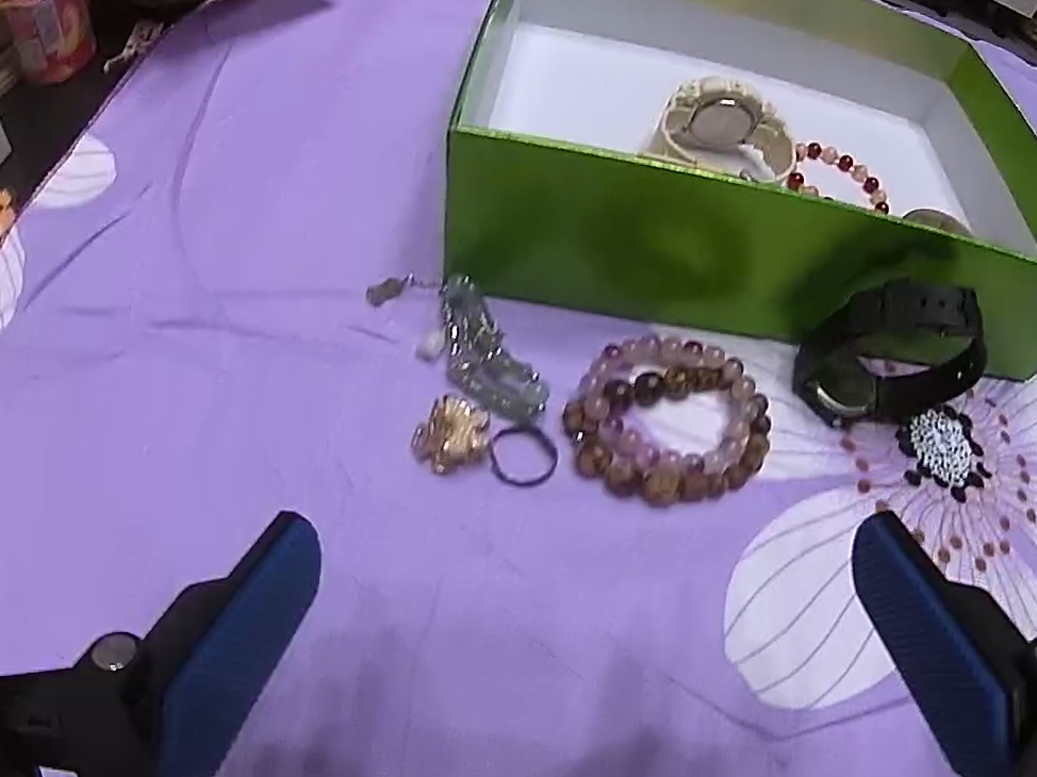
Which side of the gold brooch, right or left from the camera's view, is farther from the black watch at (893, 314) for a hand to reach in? Left
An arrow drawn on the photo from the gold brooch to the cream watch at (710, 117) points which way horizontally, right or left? Right
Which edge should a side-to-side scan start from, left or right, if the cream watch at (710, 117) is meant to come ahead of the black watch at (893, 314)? Left
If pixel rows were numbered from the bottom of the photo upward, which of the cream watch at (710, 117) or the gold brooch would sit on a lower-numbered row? The gold brooch
